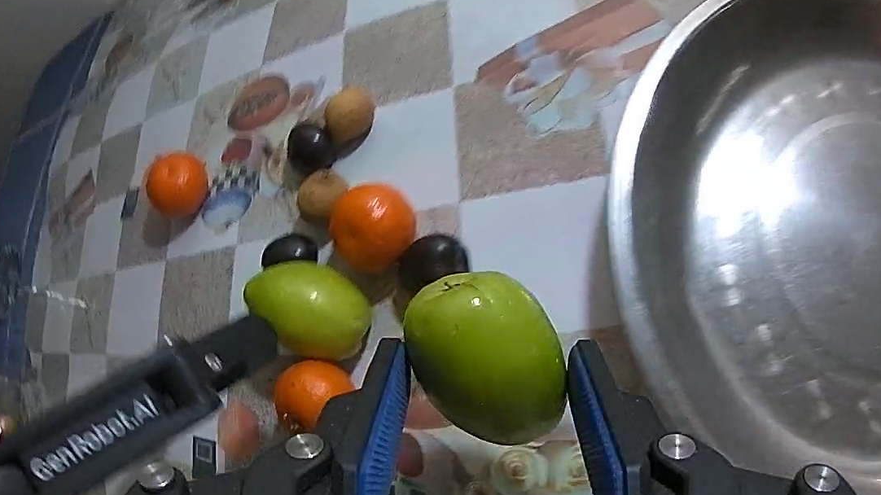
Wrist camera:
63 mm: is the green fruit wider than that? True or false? False
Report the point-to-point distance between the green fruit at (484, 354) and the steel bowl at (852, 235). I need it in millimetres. Approx. 159 mm
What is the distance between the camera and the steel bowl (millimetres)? Approx. 161 mm
